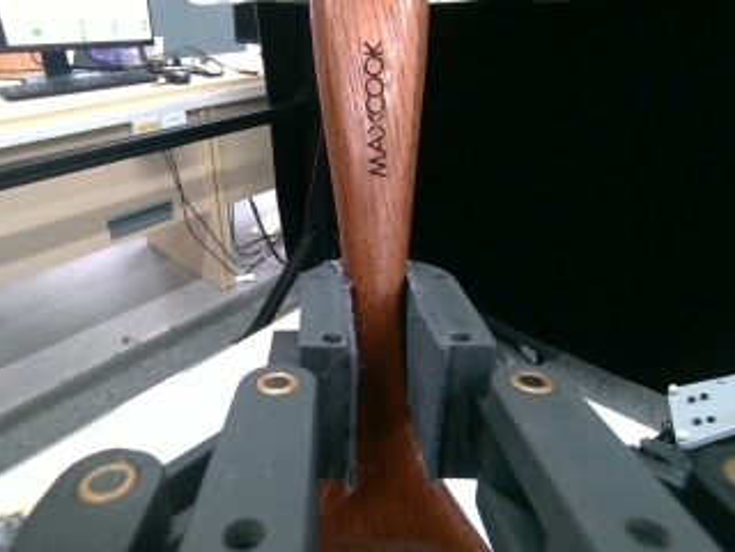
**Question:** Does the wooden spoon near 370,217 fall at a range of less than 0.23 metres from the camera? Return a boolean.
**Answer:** true

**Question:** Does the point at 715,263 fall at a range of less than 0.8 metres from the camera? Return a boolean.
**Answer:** false

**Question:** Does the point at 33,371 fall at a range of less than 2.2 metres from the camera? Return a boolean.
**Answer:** true

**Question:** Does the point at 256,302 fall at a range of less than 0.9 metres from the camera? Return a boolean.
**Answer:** false

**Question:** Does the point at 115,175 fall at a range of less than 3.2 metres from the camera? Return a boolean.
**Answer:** true

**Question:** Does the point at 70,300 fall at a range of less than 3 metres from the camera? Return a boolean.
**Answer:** true

